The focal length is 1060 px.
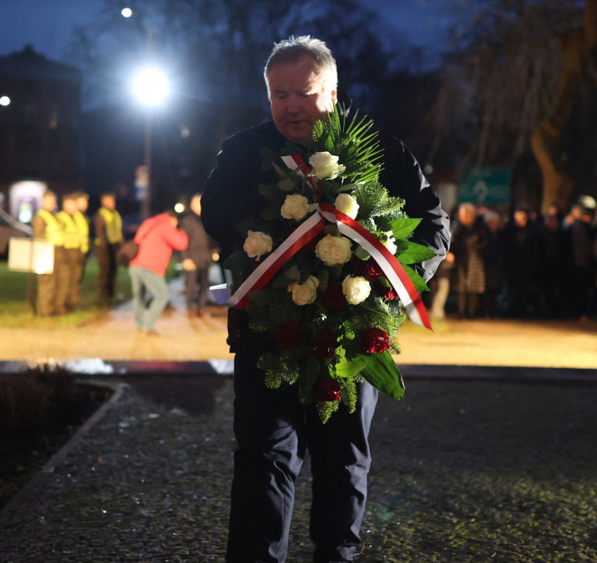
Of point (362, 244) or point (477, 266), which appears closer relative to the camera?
point (362, 244)

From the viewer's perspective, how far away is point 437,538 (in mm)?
4905

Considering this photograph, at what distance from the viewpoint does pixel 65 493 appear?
555cm

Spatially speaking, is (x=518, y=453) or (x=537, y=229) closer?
(x=518, y=453)

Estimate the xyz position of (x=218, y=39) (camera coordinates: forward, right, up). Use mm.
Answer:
(47248, -3572, 10762)

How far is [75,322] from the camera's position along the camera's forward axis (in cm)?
1518

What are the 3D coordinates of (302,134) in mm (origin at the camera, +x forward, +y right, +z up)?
(3834, 15, 530)

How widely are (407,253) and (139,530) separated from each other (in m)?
2.02

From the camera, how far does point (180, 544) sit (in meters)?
4.73

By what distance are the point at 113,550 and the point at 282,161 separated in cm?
197

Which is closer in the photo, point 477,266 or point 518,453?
point 518,453

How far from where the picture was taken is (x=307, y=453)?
23.7 feet

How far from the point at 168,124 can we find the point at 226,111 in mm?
10989

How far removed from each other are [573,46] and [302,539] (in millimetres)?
18420

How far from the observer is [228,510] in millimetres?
5318

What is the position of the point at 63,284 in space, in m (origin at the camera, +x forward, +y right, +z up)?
(16.10, -3.60, -0.04)

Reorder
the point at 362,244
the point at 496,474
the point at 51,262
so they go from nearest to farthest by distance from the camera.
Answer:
1. the point at 362,244
2. the point at 496,474
3. the point at 51,262

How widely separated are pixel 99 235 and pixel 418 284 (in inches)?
588

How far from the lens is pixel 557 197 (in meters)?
23.1

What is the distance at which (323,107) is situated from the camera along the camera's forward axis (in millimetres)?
3824

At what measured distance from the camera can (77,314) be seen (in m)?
16.4

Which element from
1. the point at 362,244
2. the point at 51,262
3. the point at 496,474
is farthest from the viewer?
the point at 51,262

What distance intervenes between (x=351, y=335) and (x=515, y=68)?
19511mm
